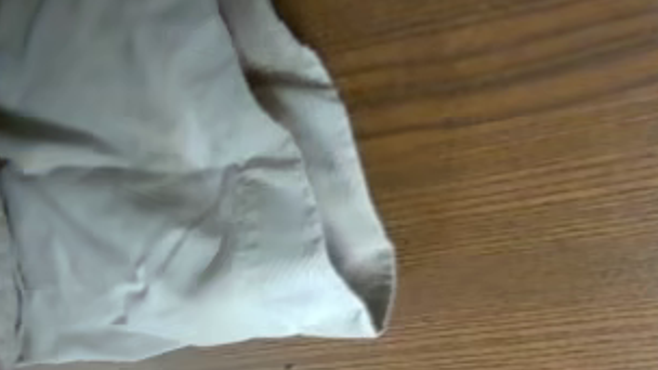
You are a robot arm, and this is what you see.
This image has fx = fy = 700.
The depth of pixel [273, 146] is twenty-four centimetres.
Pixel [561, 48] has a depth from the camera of twenty centimetres.
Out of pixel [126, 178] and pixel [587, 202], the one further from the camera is pixel [126, 178].
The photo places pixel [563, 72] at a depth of twenty centimetres.
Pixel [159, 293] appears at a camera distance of twenty-five centimetres.
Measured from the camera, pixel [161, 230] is twenty-five centimetres away.
